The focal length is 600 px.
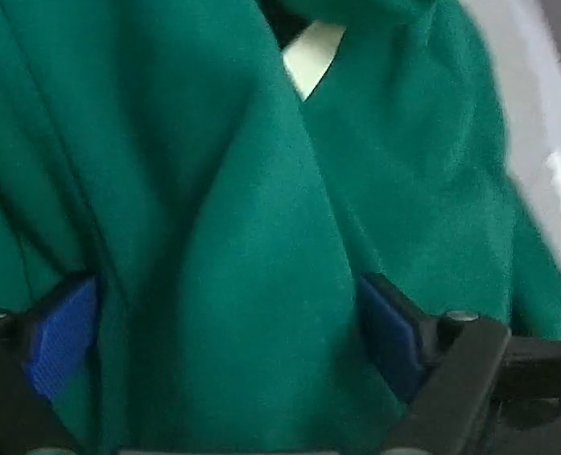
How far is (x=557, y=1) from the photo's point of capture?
1.386 meters

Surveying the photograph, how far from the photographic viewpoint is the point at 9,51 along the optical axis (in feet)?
0.464

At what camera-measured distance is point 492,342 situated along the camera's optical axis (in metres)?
0.097

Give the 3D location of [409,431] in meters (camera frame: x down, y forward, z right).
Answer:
(0.026, 0.073, 0.017)

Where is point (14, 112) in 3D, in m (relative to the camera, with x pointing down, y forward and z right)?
(-0.029, 0.144, -0.069)

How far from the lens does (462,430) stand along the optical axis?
72 millimetres

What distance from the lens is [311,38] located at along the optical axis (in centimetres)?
29.0

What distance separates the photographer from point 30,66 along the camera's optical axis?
14.3 centimetres

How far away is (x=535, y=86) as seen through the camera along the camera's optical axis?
60.8cm

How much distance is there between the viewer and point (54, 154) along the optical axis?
0.479ft

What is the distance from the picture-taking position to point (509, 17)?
0.636m
